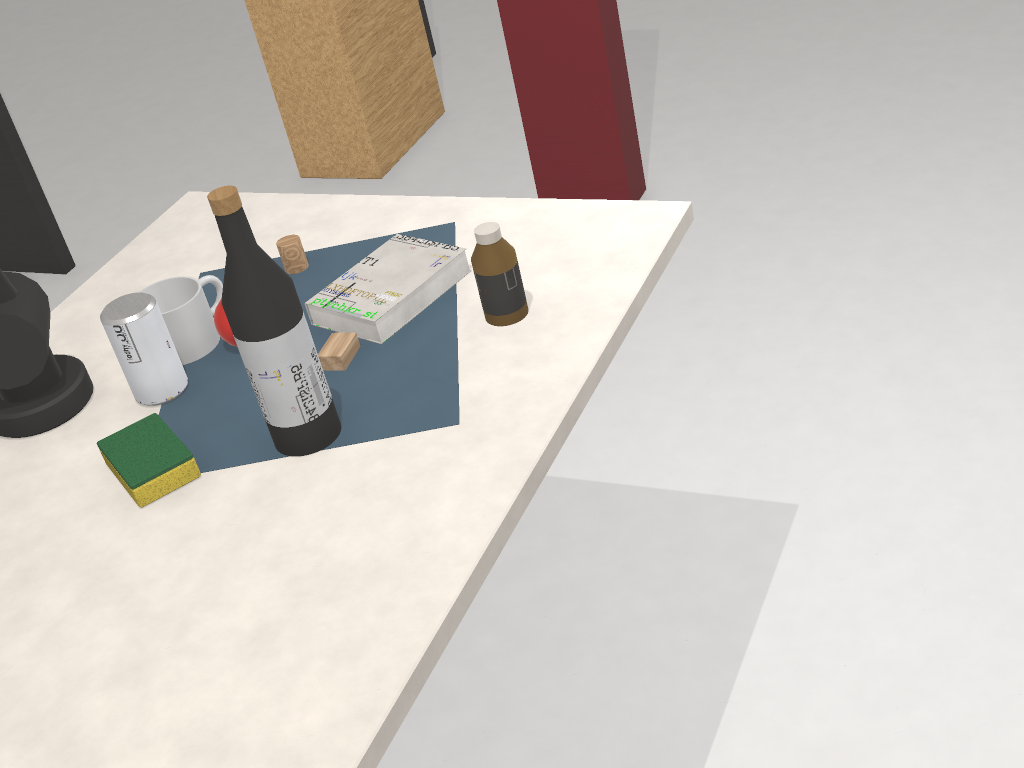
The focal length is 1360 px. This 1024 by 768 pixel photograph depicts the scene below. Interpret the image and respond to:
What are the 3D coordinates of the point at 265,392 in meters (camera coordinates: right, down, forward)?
(-0.258, 0.009, 1.424)

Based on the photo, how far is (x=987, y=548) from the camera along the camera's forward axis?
2342 mm

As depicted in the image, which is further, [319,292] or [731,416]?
[731,416]

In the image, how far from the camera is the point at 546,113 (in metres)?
3.502

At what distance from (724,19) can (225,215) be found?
3.529m

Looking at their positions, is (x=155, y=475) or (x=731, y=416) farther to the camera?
(x=731, y=416)

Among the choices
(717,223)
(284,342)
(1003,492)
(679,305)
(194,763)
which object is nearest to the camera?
(194,763)

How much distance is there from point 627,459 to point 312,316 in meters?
1.179

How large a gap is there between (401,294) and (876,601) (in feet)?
3.602

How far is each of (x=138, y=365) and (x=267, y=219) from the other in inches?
18.00

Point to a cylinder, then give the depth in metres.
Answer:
(292, 254), 1.798 metres

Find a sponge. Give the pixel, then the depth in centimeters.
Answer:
(148, 459), 146.3 centimeters

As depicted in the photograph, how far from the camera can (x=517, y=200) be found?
1861 millimetres

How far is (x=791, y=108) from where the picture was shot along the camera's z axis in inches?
153.40

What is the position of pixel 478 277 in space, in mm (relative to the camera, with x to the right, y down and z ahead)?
(-39, -123, 1576)

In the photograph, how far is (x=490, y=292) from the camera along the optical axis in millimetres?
1579

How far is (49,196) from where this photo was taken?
4.452 m

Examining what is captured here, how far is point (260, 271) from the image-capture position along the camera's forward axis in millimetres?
1360

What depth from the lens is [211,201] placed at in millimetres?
1322
